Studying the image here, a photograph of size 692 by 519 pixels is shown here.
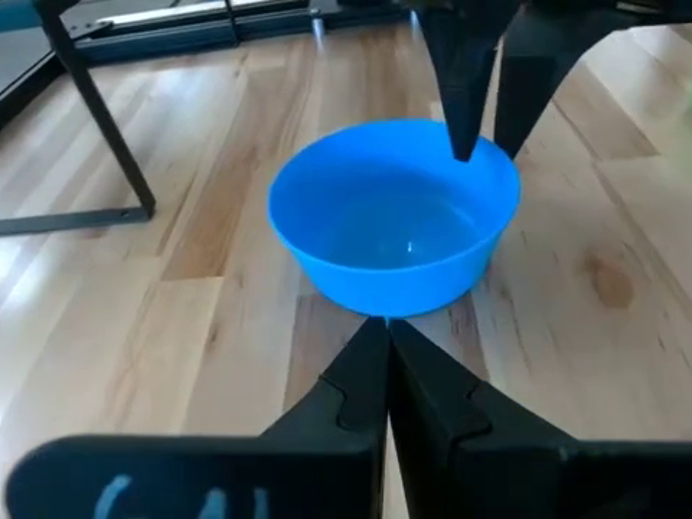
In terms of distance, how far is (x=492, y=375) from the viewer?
196 mm

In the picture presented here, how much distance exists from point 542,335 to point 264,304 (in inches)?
5.34

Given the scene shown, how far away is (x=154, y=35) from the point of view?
1.756ft

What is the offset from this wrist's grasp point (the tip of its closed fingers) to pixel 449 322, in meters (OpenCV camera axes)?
(0.037, 0.009, 0.110)

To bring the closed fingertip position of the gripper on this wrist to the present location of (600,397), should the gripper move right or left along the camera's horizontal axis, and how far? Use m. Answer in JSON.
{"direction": "right", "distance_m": 0.090}

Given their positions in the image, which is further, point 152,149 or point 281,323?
point 152,149

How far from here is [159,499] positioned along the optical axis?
0.116 feet

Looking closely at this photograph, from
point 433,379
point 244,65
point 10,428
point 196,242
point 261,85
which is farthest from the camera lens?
point 244,65

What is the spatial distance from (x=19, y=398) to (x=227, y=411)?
0.107m

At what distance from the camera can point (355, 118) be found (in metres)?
0.372

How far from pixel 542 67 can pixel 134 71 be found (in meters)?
0.463

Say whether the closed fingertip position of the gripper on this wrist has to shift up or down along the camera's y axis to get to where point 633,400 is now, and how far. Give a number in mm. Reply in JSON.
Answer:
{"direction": "down", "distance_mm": 35}

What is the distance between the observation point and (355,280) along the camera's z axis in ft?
0.632

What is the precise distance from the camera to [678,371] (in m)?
0.185

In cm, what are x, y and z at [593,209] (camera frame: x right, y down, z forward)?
(13.8, -2.8, 25.9)

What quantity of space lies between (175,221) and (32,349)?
0.110m

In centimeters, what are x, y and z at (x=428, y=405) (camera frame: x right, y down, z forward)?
(1.3, 2.2, 7.0)

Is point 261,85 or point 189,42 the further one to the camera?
point 189,42

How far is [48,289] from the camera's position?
0.910 ft

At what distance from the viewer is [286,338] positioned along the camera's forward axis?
227mm

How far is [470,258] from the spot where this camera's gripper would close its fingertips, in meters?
0.094

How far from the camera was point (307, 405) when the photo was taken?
6.5cm

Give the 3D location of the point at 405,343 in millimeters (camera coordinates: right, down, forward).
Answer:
(12, 16, 90)

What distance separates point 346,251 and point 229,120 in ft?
0.699

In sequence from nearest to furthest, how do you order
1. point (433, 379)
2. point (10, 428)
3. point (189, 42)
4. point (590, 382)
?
point (433, 379), point (590, 382), point (10, 428), point (189, 42)

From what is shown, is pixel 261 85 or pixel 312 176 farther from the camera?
pixel 261 85

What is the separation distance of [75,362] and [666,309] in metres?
0.282
